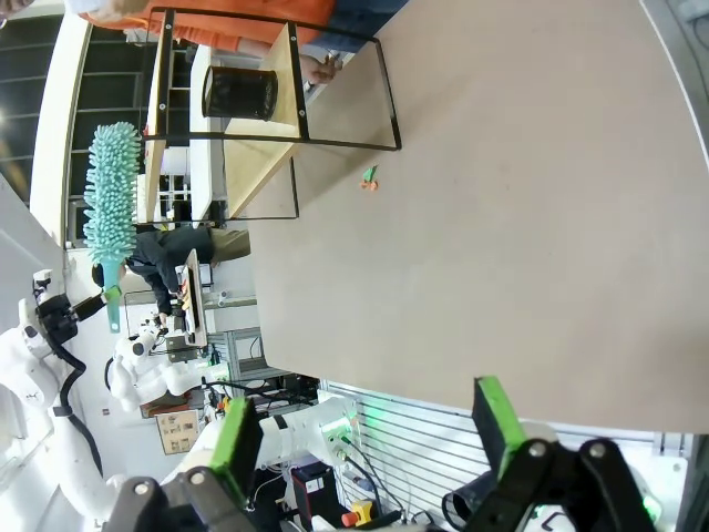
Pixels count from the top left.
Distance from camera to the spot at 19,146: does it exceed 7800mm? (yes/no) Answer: no
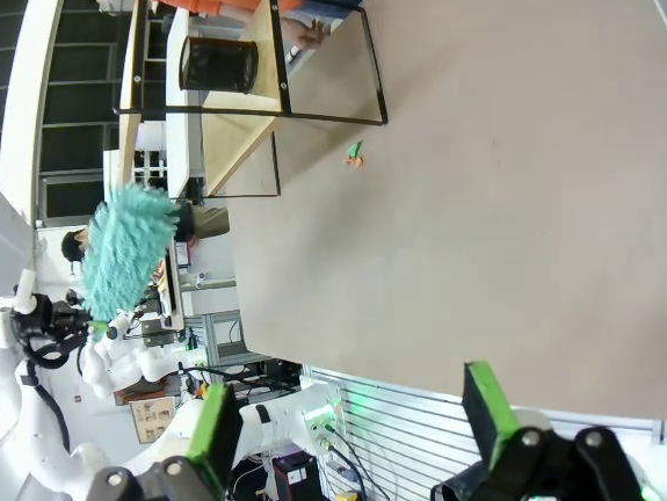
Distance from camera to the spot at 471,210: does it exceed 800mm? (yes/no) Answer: no
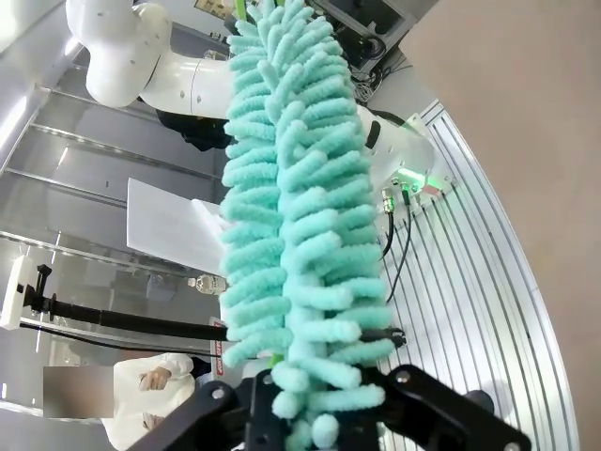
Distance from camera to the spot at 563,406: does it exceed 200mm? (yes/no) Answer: yes
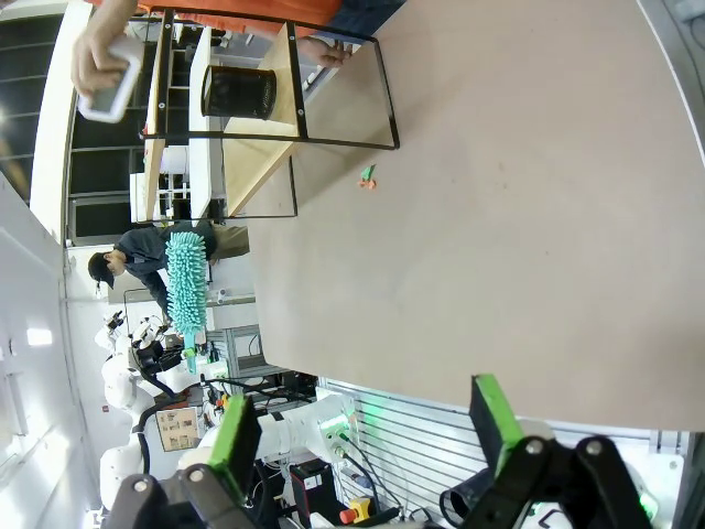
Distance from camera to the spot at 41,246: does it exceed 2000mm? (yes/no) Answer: yes
